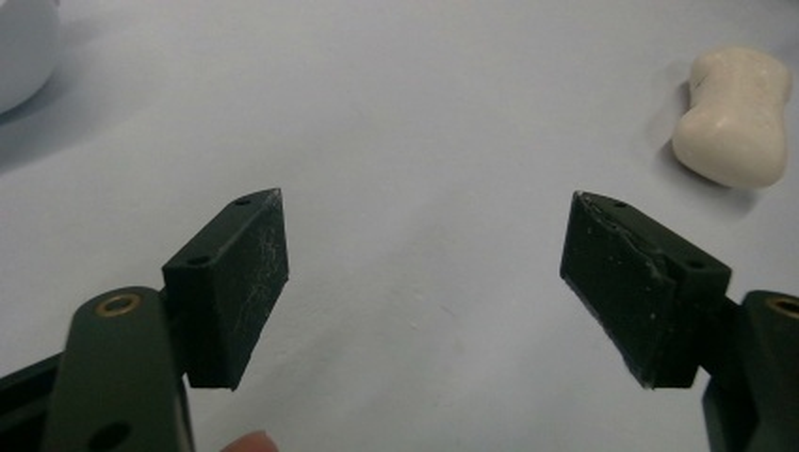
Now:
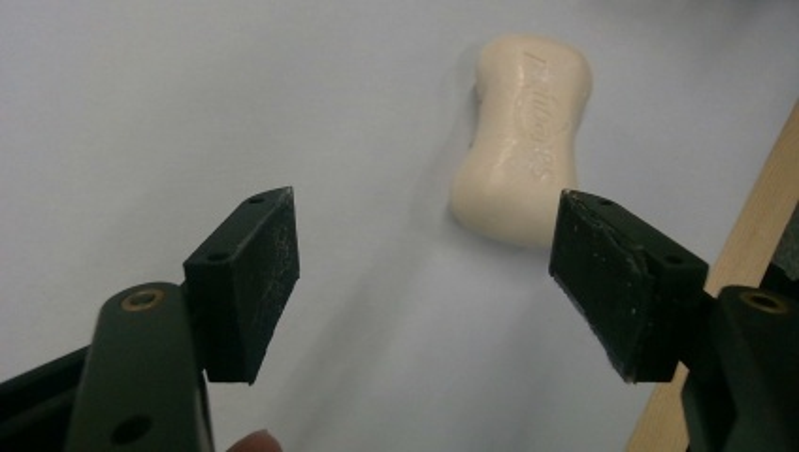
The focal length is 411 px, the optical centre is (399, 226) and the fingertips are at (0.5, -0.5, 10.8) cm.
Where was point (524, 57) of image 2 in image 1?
[745, 56]
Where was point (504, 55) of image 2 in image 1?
[727, 53]
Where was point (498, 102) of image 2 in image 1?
[724, 78]
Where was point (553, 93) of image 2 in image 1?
[768, 81]
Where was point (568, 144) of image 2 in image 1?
[780, 113]
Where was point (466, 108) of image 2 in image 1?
[675, 96]
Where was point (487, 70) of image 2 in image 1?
[710, 63]
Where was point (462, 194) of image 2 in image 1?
[687, 132]
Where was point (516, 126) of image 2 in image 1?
[741, 92]
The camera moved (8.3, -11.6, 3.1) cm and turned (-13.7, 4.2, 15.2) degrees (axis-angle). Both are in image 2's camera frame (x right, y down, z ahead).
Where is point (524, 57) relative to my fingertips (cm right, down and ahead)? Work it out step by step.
In image 1: (745, 56)
Lens distortion: small
With the camera's turn undone = (745, 56) rotated by (13.7, -4.2, -15.2) degrees = (674, -155)
Disparity in y = -155 - 57 = -212 px
Pixels from centre = -155 - 226 = -381 px
Depth = (focal length · move down - pixels from centre · move ahead) / disparity = (411 · (-11.6) - (-381) · 3.1) / (-212) = (-4767.6 - (-1181.1)) / (-212) = -3586.5 / (-212) = 16.9 cm
Right of the camera = (x - centre x) · depth / focal length = (524 - 399) · 16.9 / 411 = 5.1 cm
Down from the camera = (y - centre y) · depth / focal length = (57 - 226) · 16.9 / 411 = -6.9 cm
From the fingertips = (right, down, depth) - fingertips = (5.1, -6.9, 16.9) - (0.5, -0.5, 10.8) = (4.6, -6.4, 6.1) cm
Between the fingers? no
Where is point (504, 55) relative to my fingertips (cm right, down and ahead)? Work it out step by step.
In image 1: (727, 53)
Lens distortion: small
With the camera's turn undone = (727, 53) rotated by (13.7, -4.2, -15.2) degrees = (655, -155)
Disparity in y = -155 - 55 = -210 px
Pixels from centre = -155 - 226 = -381 px
Depth = (focal length · move down - pixels from centre · move ahead) / disparity = (411 · (-11.6) - (-381) · 3.1) / (-210) = (-4767.6 - (-1181.1)) / (-210) = -3586.5 / (-210) = 17.1 cm
Right of the camera = (x - centre x) · depth / focal length = (504 - 399) · 17.1 / 411 = 4.4 cm
Down from the camera = (y - centre y) · depth / focal length = (55 - 226) · 17.1 / 411 = -7.1 cm
From the fingertips = (right, down, depth) - fingertips = (4.4, -7.1, 17.1) - (0.5, -0.5, 10.8) = (3.9, -6.6, 6.3) cm
Between the fingers? no
